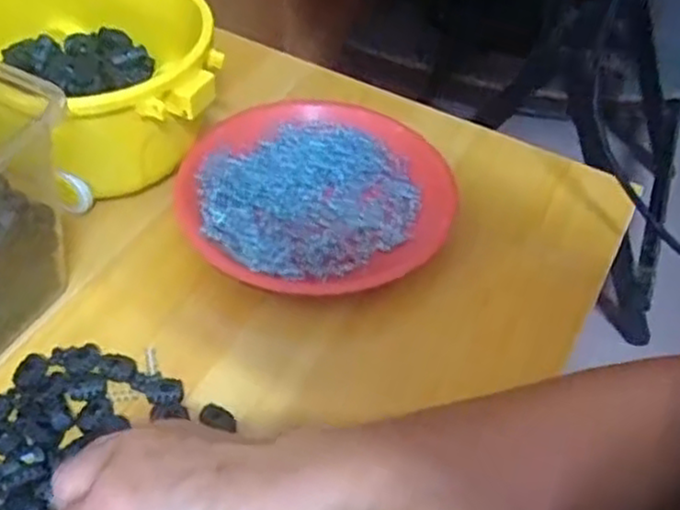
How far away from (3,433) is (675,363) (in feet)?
1.16

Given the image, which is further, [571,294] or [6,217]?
[571,294]

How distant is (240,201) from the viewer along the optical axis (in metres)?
0.52

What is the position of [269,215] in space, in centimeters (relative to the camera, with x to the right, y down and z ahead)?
(-5.0, -2.8, 51.2)

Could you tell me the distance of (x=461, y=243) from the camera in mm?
516

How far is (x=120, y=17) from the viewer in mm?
593

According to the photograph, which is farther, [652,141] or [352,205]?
[652,141]

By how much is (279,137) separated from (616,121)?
101.7 cm

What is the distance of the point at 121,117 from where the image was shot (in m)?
0.46

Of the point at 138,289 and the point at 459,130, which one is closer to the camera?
the point at 138,289

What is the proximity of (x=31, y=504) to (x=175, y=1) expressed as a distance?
39.0 cm

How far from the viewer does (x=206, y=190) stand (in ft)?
1.68

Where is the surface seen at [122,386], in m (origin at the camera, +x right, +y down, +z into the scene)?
(-0.129, 0.078, 0.425)

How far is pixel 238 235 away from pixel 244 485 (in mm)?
224

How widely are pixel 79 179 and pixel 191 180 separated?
77 millimetres

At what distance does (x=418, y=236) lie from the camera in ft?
1.68

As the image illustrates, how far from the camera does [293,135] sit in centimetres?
55.8

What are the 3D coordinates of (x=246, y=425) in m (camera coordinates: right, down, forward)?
(-0.054, 0.098, 0.415)

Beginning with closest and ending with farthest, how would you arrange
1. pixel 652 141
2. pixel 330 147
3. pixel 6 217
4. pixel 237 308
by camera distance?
1. pixel 6 217
2. pixel 237 308
3. pixel 330 147
4. pixel 652 141

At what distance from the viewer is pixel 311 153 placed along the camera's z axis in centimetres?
54.9

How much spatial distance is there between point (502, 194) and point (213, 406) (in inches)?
11.27

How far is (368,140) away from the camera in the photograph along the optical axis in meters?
0.56

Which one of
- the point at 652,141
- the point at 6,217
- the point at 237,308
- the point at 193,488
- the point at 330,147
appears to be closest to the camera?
the point at 193,488
